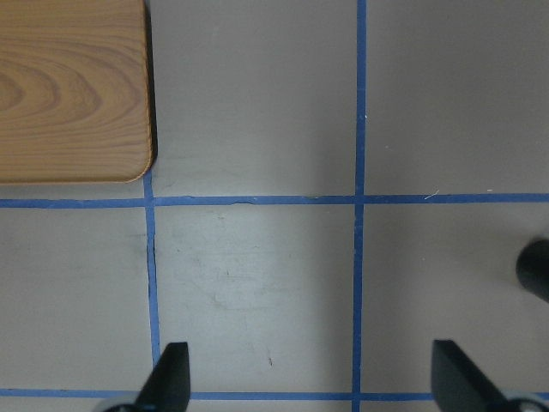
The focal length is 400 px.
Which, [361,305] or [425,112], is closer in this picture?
[425,112]

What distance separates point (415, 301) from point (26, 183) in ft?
1.547

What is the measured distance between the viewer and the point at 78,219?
46.5cm

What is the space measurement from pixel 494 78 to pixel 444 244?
0.190 metres

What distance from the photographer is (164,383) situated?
0.117m

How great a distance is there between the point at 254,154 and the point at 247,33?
132 millimetres

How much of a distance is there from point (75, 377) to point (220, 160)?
32.6 centimetres

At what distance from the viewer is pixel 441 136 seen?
44.2cm

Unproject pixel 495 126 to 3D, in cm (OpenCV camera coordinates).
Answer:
(24.0, -8.7, 43.9)

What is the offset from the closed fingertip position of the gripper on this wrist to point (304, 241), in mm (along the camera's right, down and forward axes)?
(18, -16, 301)

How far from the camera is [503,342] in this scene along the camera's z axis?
469 mm

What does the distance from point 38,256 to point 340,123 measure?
38.9cm

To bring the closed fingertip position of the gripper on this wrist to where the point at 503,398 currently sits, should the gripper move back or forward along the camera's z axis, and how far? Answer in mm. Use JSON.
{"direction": "back", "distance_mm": 49}

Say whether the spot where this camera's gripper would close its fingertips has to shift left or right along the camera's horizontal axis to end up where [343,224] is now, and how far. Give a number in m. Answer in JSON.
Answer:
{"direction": "right", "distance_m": 0.063}

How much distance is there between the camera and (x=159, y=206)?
0.461 metres

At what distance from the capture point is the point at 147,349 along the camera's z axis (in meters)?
0.483

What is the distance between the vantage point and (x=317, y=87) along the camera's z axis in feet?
1.441

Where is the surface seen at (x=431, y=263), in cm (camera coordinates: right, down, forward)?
(17.7, 6.7, 46.0)

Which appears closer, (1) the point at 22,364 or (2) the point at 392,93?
(2) the point at 392,93

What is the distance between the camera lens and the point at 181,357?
0.441ft

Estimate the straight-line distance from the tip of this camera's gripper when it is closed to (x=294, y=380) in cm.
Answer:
35.8

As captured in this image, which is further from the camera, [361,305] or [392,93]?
[361,305]

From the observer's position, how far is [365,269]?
1.520ft

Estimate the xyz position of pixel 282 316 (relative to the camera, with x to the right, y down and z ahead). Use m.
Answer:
(0.005, 0.132, 0.473)

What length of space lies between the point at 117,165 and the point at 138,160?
0.085ft
